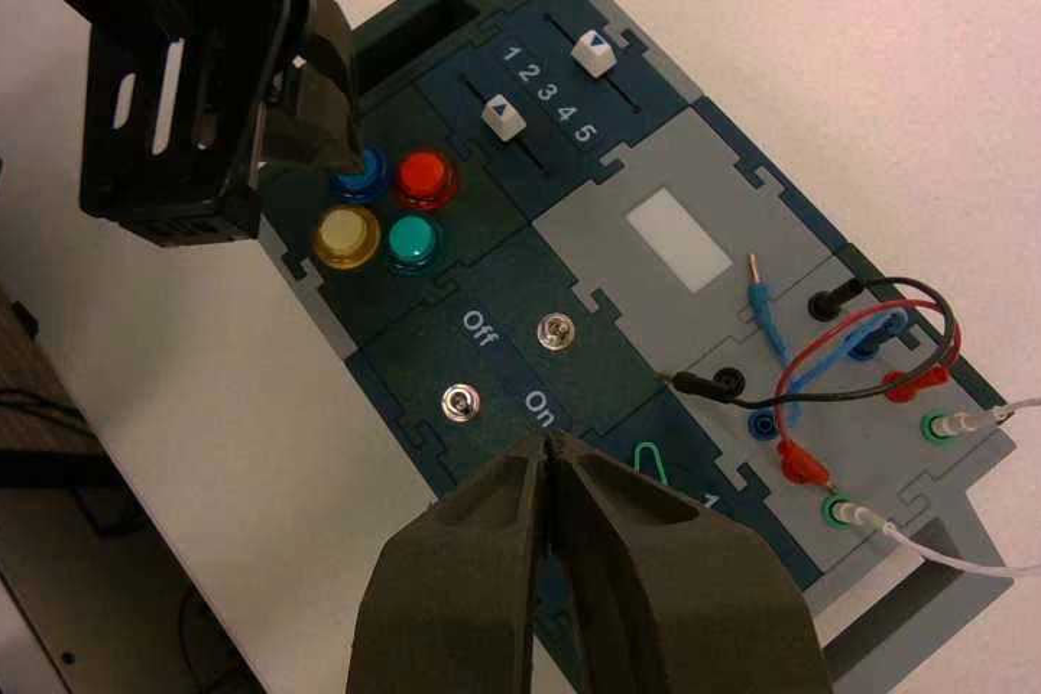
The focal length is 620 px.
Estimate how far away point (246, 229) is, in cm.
18.9
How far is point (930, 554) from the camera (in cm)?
20.2
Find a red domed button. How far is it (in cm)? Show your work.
Pixel: (427, 184)
Opposite edges: (398, 180), (457, 180)
Apparent span = 457 − 398 = 59 px
Actual span ≈ 2.8 cm
Depth = focal length × actual span / apparent span = 620 × 2.8 / 59 = 29.4 cm
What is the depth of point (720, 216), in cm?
28.2
